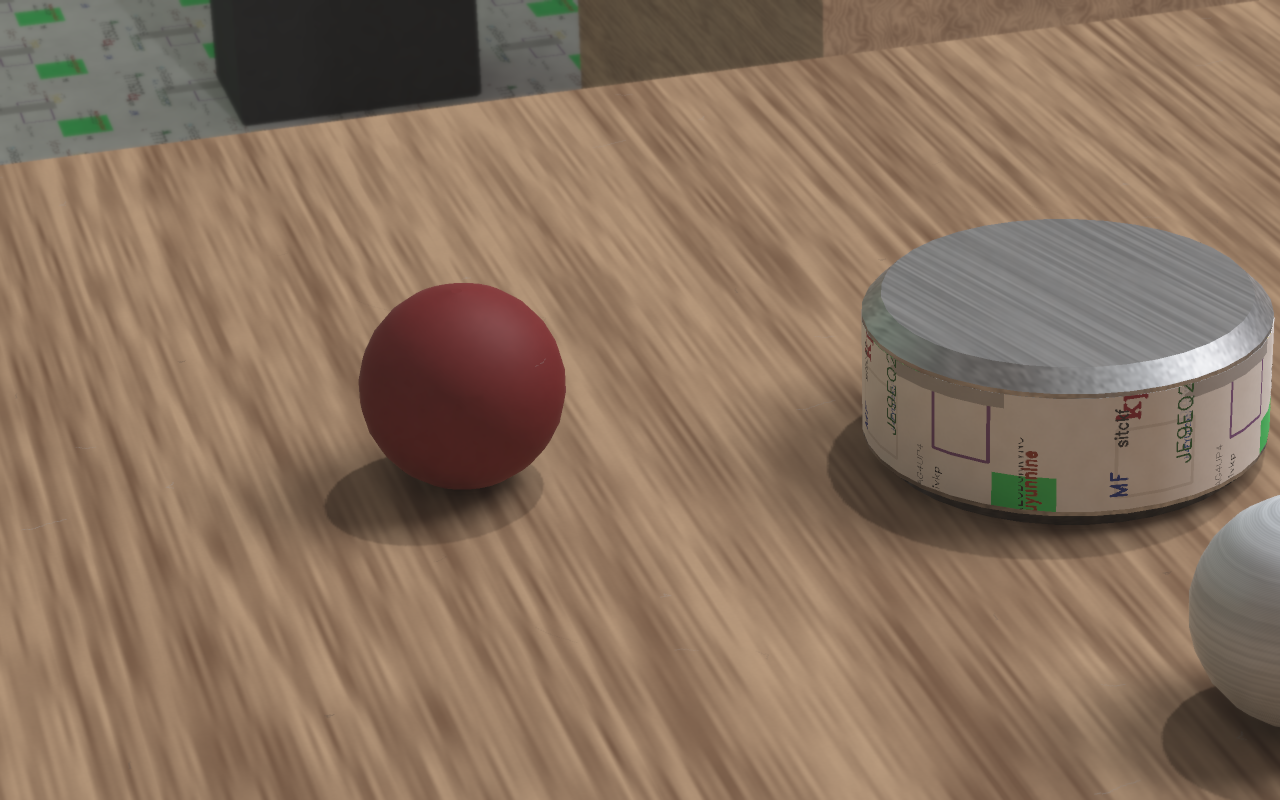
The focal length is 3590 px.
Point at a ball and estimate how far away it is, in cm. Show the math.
Position in the image: (462, 386)
Endpoints: (384, 319), (540, 453)
Size in pixels = √((540 - 384)² + (453 - 319)²) = 206 px
Actual size ≈ 4.2 cm
Distance from the camera = focal length · actual size / size in pixels = 3590 · 4.2 / 206 = 73.2 cm
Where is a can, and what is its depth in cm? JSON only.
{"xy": [1066, 370], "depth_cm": 70.9}
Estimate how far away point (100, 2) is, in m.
3.835
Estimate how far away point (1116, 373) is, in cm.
70.9
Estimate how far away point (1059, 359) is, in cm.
71.3
